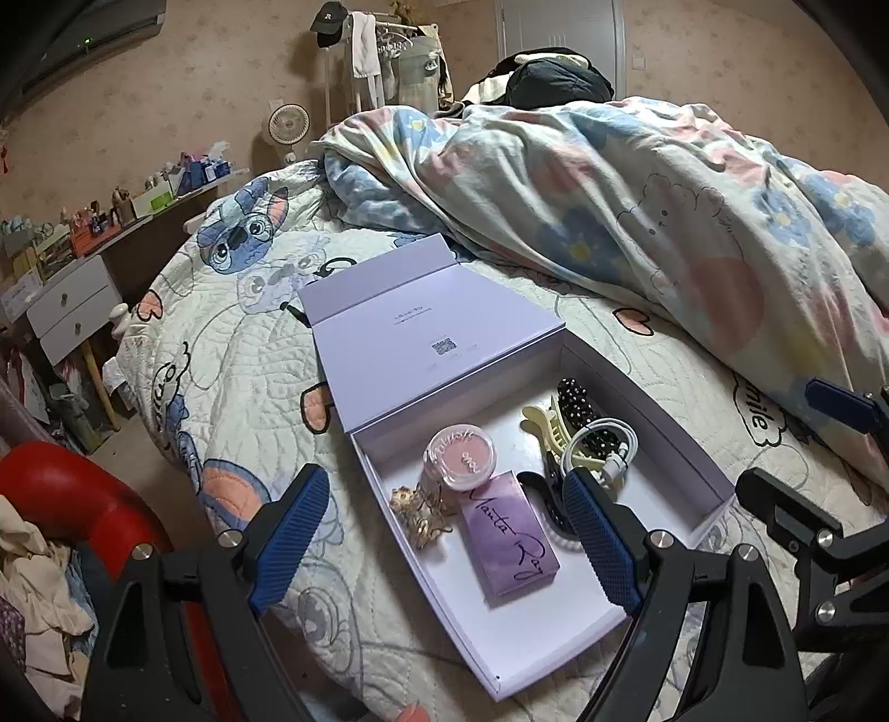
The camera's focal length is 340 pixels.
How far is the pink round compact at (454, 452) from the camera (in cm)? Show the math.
Actual size ≈ 5.6 cm
Opposite edges: (431, 439), (492, 473)
Size in pixels = √((492 - 431)² + (473 - 439)²) = 70 px
Depth = focal length · actual size / size in pixels = 340 · 5.6 / 70 = 27.2 cm
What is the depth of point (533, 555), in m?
0.212
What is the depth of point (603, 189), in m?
0.374
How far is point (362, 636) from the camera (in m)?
0.183
